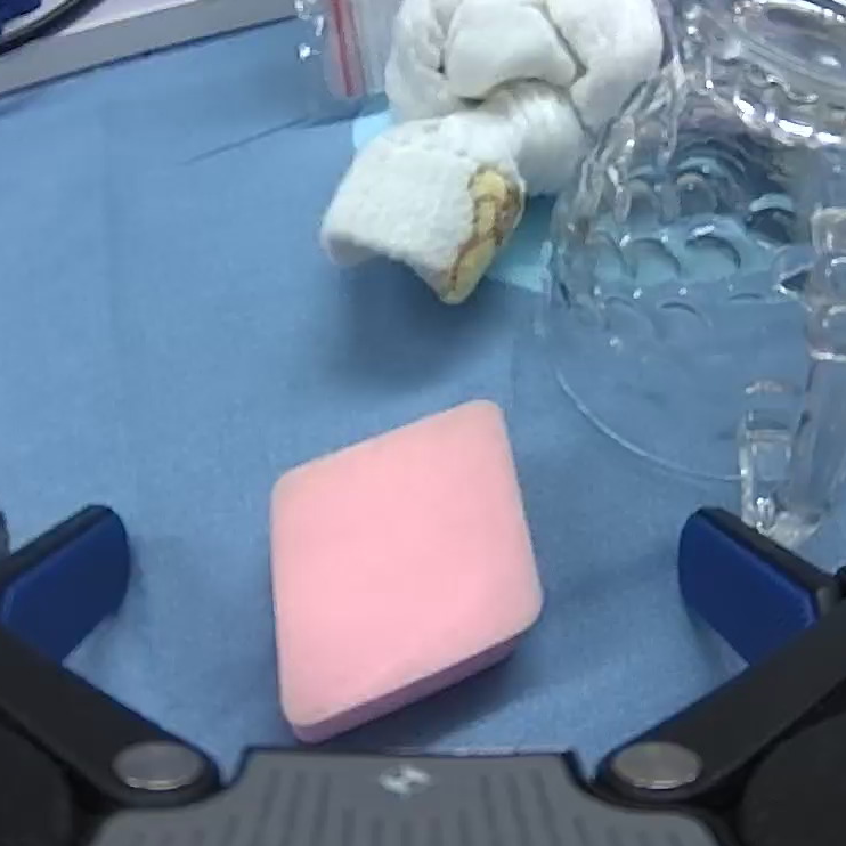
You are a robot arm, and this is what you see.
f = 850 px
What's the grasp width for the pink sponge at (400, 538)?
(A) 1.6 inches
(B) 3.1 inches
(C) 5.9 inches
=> (A) 1.6 inches
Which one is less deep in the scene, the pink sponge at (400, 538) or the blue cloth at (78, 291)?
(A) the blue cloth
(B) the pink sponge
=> (B) the pink sponge
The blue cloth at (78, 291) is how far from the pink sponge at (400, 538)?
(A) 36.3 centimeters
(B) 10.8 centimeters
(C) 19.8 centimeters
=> (B) 10.8 centimeters
